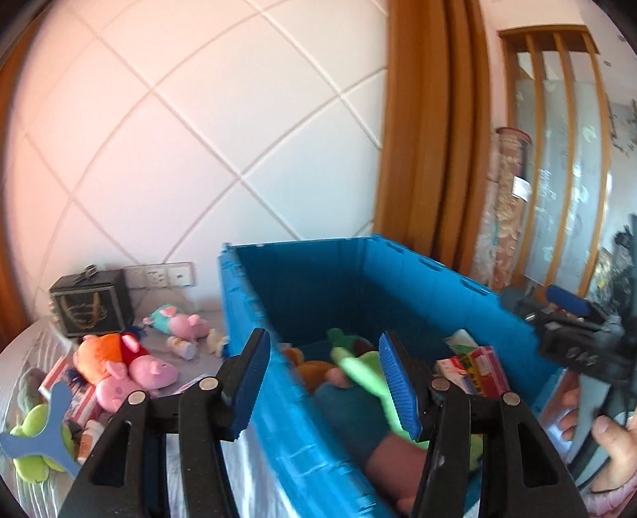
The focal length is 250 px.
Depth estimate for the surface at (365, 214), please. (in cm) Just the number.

87.0

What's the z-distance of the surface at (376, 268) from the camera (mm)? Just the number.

646

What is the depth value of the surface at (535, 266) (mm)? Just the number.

988

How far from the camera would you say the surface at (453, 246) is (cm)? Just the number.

86.6

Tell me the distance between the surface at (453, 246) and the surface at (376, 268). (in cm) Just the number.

43.1

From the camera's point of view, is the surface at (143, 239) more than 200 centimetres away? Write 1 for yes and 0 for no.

0

